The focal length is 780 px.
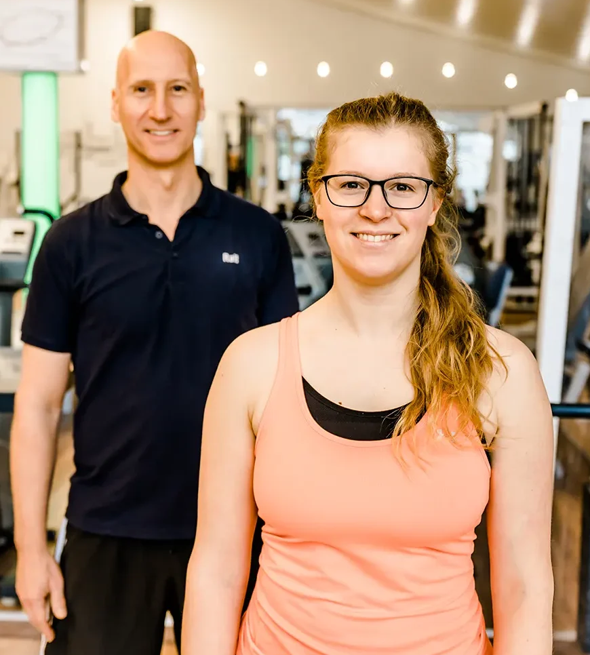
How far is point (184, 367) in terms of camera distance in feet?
4.92

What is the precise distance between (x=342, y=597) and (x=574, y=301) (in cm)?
187

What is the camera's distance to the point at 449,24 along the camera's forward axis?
33.9 feet

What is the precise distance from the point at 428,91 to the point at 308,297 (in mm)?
6341

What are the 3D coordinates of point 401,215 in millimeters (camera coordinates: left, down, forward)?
(-138, -144, 1011)

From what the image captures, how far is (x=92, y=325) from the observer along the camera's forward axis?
4.94 ft

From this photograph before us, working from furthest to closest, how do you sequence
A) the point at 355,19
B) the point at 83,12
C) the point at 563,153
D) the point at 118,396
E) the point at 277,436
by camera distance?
1. the point at 355,19
2. the point at 83,12
3. the point at 563,153
4. the point at 118,396
5. the point at 277,436

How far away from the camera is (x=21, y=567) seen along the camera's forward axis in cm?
151

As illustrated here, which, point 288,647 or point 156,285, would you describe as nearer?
point 288,647

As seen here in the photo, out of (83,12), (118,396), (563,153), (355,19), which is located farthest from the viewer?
(355,19)

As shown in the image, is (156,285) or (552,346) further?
(552,346)

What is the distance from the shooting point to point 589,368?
454 cm

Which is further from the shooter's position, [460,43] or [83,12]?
[460,43]

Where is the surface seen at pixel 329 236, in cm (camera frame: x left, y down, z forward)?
(-5, -12, 105)

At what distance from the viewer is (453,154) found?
1.18 meters

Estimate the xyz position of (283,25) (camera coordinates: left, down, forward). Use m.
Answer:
(0.16, -4.08, 10.58)

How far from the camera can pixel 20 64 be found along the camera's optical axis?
422 cm

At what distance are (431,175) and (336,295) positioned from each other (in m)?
0.21

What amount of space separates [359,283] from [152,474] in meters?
0.66

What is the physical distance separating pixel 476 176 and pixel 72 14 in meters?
7.43

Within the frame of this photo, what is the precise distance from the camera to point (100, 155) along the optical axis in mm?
10494

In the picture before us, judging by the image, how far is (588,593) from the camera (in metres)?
2.40

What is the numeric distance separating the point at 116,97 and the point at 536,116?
25.3ft
